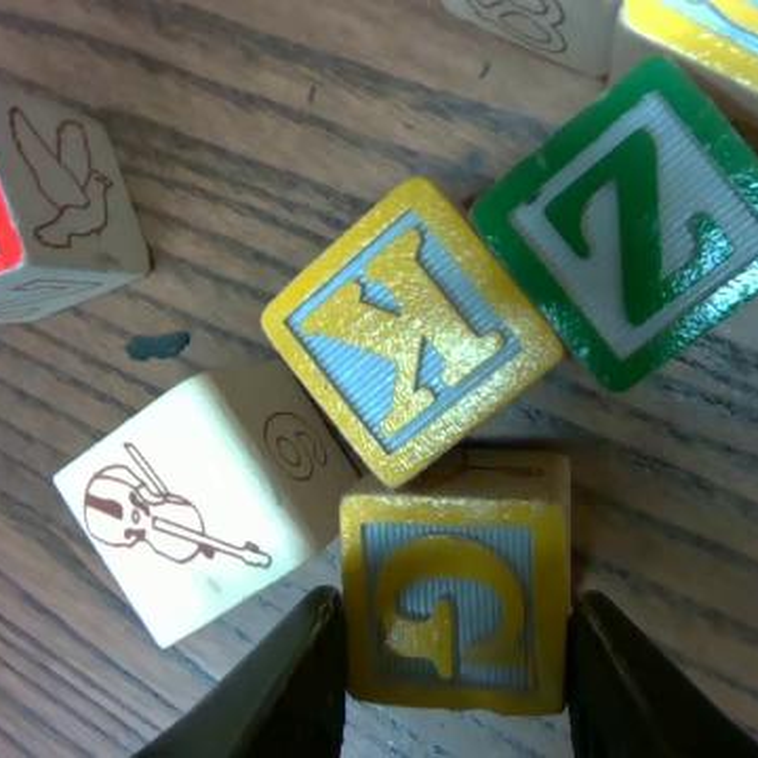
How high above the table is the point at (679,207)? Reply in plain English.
Relative to the table, the height of the point at (679,207) is 3.1 cm.
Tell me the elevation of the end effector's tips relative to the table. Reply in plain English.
To bring its tips level with the table, the hand must descend 2.6 cm.
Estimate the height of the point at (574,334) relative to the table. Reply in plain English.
Relative to the table, the height of the point at (574,334) is 3.1 cm.
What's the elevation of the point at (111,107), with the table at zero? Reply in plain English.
Measured up from the table, the point at (111,107) is at 0.0 cm.
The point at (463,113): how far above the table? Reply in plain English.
The point at (463,113) is 0.0 cm above the table.
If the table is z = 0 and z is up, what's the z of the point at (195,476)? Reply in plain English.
The point at (195,476) is 3.0 cm above the table.
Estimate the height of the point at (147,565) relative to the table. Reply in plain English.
Relative to the table, the height of the point at (147,565) is 3.0 cm.
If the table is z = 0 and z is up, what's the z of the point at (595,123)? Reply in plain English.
The point at (595,123) is 3.1 cm above the table.
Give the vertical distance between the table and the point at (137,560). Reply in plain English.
Relative to the table, the height of the point at (137,560) is 3.0 cm.
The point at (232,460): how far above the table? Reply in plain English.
Measured up from the table, the point at (232,460) is at 3.0 cm.
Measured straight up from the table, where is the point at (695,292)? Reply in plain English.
The point at (695,292) is 3.1 cm above the table.
